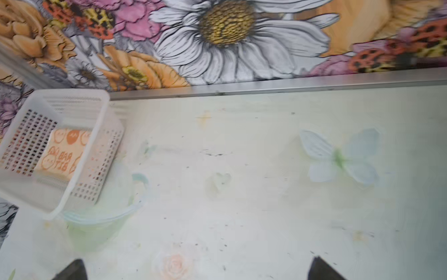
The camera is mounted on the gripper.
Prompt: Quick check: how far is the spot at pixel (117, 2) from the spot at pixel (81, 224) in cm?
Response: 44 cm

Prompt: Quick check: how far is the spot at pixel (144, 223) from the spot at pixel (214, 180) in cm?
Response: 16 cm

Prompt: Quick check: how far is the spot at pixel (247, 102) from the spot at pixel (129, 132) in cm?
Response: 29 cm

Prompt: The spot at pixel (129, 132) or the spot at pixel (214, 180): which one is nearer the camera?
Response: the spot at pixel (214, 180)

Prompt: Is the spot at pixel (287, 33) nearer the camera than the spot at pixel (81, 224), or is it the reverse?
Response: the spot at pixel (287, 33)

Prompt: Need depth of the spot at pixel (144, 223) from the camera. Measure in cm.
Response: 42 cm

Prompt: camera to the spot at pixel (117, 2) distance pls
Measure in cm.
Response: 37 cm

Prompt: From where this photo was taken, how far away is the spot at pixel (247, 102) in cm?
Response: 45 cm

